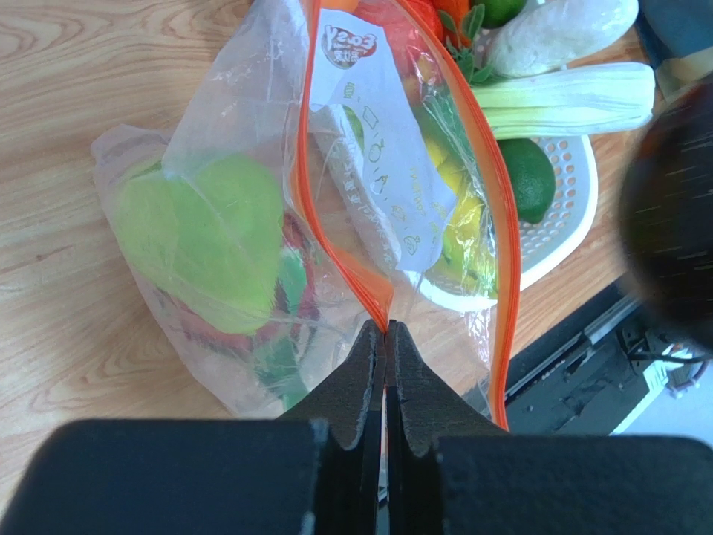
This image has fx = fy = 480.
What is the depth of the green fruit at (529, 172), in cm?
43.9
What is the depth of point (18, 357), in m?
0.29
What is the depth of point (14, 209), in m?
0.29
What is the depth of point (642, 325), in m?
0.61
